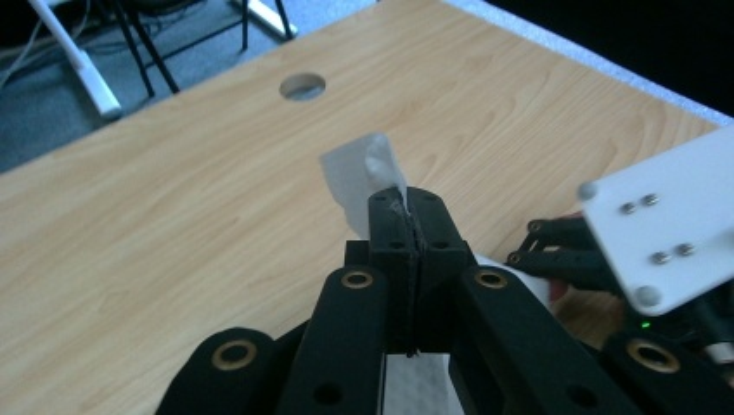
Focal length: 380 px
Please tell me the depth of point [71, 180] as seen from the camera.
0.332 m

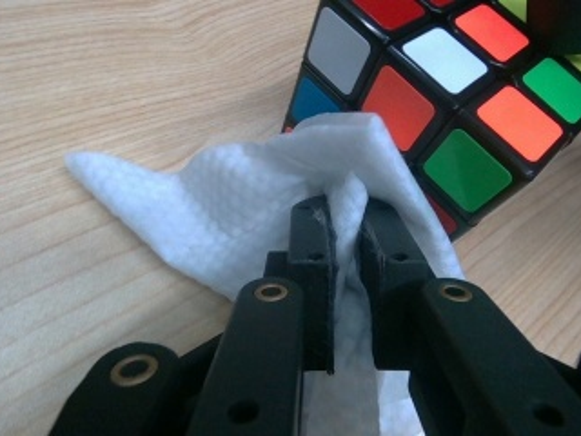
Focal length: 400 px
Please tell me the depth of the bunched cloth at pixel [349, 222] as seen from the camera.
0.085 m

